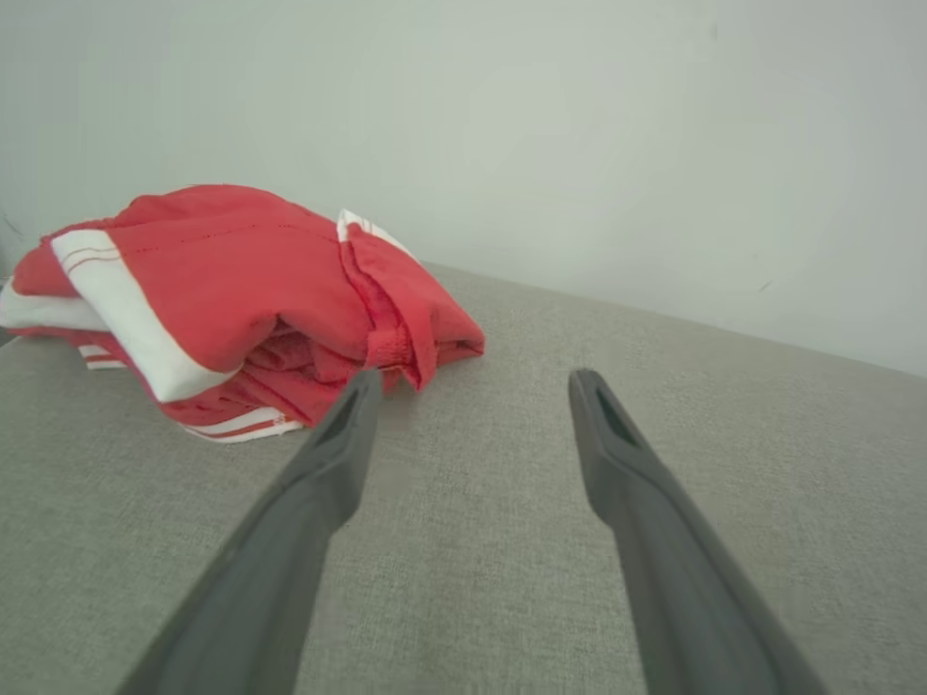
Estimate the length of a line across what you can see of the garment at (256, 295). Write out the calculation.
Physical size ≈ 12.4 cm
Edge pixels: (184, 426), (304, 209)
Apparent size = √((304 - 184)² + (426 - 209)²) = 248 px
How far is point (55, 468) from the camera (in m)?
0.208
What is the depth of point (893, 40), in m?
0.437
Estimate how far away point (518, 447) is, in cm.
25.3
